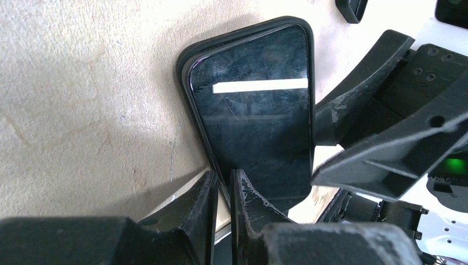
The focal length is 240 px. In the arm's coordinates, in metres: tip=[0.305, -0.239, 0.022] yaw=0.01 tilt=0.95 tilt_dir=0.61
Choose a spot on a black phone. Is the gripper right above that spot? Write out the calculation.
Black phone: pixel (246, 69)
Going straight down, the gripper lands at: (223, 174)
Gap right in the image ≈ 0.011 m
Gap up in the image ≈ 0.063 m
Image right, in the arm's axes = (cos(yaw), sin(yaw)) = (cos(0.01), sin(0.01)) = (1.000, 0.010)
Image up, in the arm's axes = (-sin(yaw), cos(yaw)) = (-0.010, 1.000)
Move = gap right * image right + gap up * image up = 0.011 * (1.000, 0.010) + 0.063 * (-0.010, 1.000) = (0.010, 0.063) m
New position = tip + move = (0.305, -0.239) + (0.010, 0.063) = (0.315, -0.176) m
Length of the move = sqrt(0.010^2 + 0.063^2) = 0.064 m
Lined up (within 0.02 m)? 0.064 >= 0.02, so no
